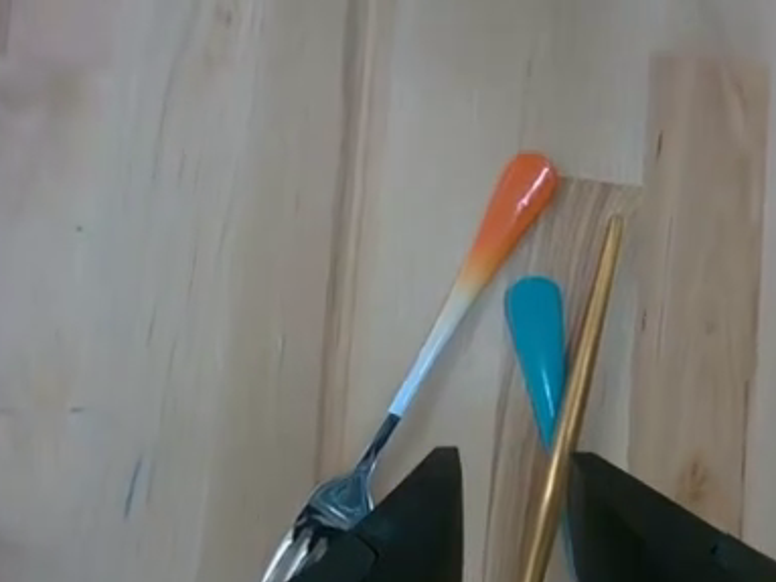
For the teal handle at pixel (x=533, y=347) to be centred across the width of the image, it must move to the left.
In image coordinates, the gripper lies on the following side of the orange-handled fork at pixel (x=428, y=353): right.
